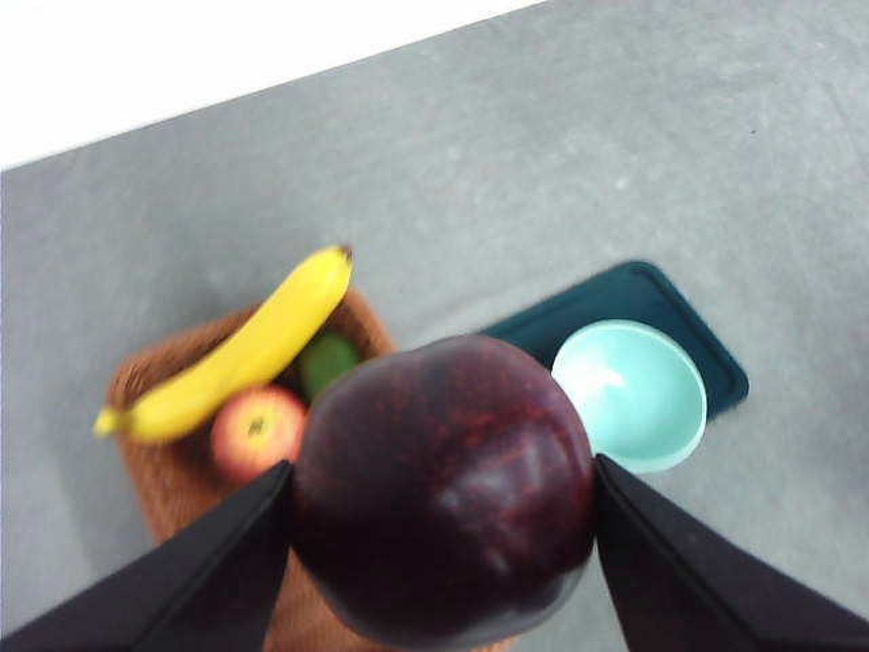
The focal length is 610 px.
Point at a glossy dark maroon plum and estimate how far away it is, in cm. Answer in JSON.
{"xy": [446, 485], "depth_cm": 9.4}
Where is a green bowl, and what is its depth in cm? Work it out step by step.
Pixel: (632, 395)
Edge pixels: (598, 322), (674, 465)
Size in the image = sqrt((674 - 598)^2 + (465 - 322)^2) = 162 px
Actual size: about 12.7 cm
Depth = focal length * actual size / size in the image = 610 * 12.7 / 162 = 47.8 cm
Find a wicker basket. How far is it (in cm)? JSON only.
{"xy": [156, 482], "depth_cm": 40.8}
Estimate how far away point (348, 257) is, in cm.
43.9
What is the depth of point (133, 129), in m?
0.620
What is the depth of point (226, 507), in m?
0.101
